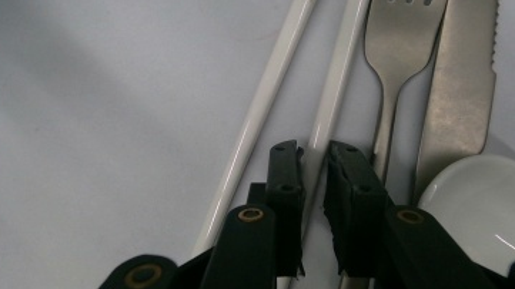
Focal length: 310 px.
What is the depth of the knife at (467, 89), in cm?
10.2
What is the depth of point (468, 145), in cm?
10.3
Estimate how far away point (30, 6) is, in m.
0.119
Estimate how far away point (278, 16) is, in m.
0.109
